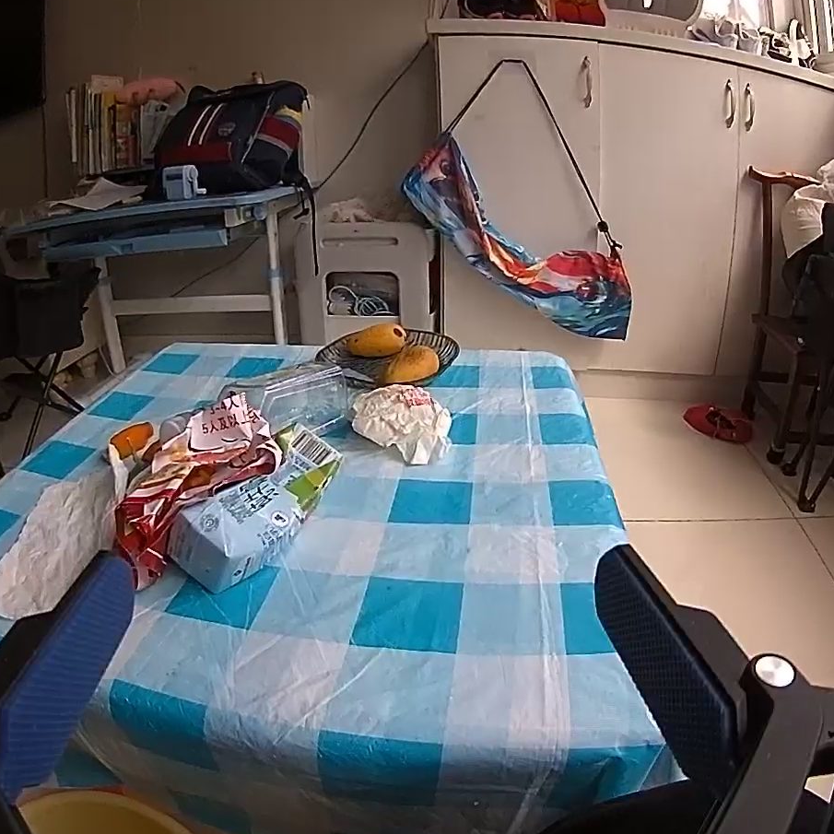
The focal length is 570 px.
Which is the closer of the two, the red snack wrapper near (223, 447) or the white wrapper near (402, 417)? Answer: the red snack wrapper
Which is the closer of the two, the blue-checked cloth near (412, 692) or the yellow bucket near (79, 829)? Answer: the blue-checked cloth
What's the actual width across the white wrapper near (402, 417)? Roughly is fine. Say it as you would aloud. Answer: eight centimetres
